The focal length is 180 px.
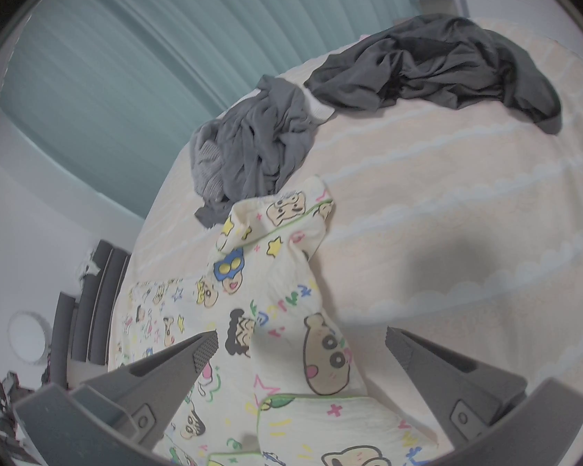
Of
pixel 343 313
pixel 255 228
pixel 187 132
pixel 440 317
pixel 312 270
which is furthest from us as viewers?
pixel 187 132

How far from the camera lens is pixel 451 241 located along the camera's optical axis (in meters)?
0.105

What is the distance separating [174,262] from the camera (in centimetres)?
31.0

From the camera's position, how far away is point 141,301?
317mm

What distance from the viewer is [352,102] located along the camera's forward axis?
0.212 meters

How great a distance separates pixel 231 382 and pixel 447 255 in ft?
0.691

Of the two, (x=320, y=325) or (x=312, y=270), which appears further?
(x=312, y=270)

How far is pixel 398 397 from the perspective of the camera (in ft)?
0.246

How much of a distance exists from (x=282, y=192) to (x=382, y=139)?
0.143m

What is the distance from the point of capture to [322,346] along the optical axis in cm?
10.1

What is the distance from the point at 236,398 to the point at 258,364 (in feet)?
0.231

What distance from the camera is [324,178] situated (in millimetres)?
206

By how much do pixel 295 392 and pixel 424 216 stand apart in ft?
0.528

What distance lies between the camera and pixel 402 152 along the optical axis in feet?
0.550

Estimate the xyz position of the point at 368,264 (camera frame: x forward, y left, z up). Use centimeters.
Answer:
(13.3, -6.1, -2.5)

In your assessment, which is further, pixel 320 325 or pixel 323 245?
pixel 323 245

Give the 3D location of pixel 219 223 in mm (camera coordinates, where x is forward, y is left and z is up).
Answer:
(274, 114, 15)

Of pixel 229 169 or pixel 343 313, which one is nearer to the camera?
pixel 343 313

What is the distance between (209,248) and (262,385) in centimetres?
21.4

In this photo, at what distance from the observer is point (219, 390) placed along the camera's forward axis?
129 mm

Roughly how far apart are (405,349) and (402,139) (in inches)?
8.46

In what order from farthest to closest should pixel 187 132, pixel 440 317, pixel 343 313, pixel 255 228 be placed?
pixel 187 132 → pixel 255 228 → pixel 343 313 → pixel 440 317

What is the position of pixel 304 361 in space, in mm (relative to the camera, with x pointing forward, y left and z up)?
(96, -8, -81)
